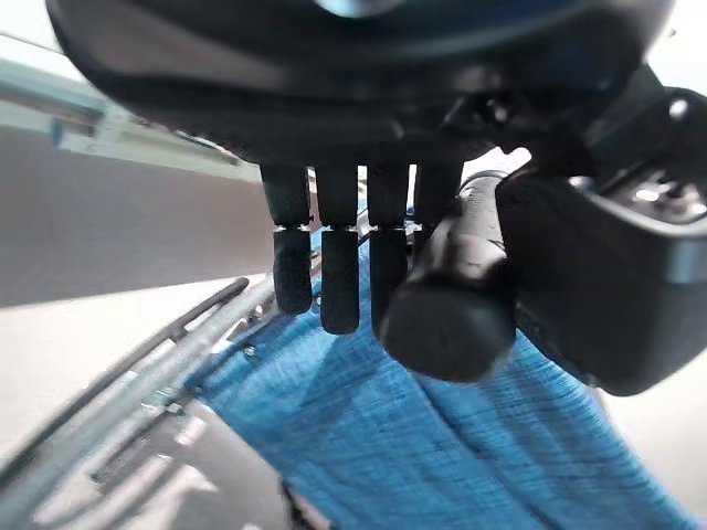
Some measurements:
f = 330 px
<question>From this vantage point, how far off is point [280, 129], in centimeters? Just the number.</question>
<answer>6.3</answer>
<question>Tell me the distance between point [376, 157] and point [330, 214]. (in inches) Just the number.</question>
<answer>1.5</answer>
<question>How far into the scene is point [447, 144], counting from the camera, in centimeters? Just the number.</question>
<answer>7.6</answer>
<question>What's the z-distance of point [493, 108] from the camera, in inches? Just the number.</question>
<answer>2.4</answer>
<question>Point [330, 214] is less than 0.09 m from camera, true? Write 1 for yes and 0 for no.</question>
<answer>0</answer>
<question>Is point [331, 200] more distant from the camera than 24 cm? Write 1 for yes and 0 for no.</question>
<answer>0</answer>
